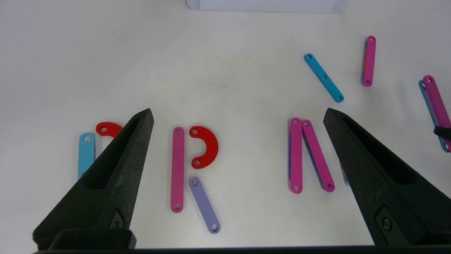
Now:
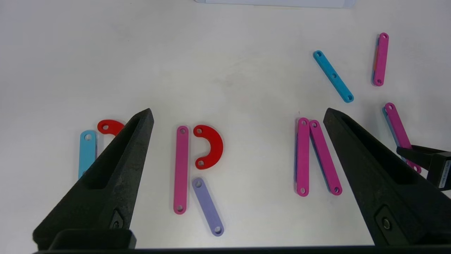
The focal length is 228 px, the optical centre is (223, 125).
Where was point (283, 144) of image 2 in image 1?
[277, 144]
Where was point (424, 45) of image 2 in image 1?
[410, 47]
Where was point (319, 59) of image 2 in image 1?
[310, 62]
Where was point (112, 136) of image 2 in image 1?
[111, 138]
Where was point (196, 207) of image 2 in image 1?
[193, 206]
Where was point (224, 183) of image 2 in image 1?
[220, 182]
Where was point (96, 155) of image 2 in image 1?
[95, 156]
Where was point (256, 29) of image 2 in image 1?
[248, 34]
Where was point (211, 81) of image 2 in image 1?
[205, 84]
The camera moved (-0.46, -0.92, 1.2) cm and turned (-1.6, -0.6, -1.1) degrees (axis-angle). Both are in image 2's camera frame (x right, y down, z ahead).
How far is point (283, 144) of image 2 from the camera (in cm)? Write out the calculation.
Same point in image 1: (277, 144)
Lens distortion: small
Corrected for the turn = (277, 144) rotated by (1.6, 0.6, 1.1) degrees = (279, 139)
Disparity in y = 139 − 144 = -5 px, too small to triangulate
Depth ≈ 38.3 cm
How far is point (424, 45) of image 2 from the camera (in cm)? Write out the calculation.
Same point in image 1: (410, 47)
Lens distortion: small
Corrected for the turn = (410, 47) rotated by (1.6, 0.6, 1.1) degrees = (417, 43)
Disparity in x = 417 − 424 = -7 px, too small to triangulate
Depth ≈ 51.2 cm
